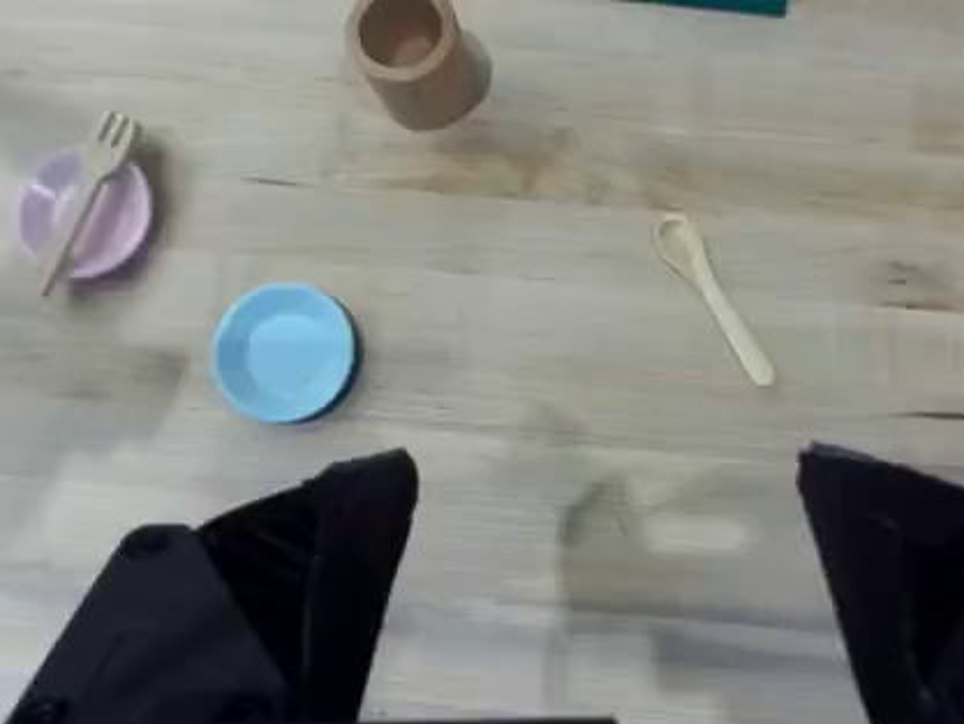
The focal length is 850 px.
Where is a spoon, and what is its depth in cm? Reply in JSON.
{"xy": [715, 294], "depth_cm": 46.9}
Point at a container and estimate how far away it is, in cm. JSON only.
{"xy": [414, 56], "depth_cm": 47.0}
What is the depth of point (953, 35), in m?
0.49
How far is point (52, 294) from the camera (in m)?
0.49
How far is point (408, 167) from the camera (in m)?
0.49
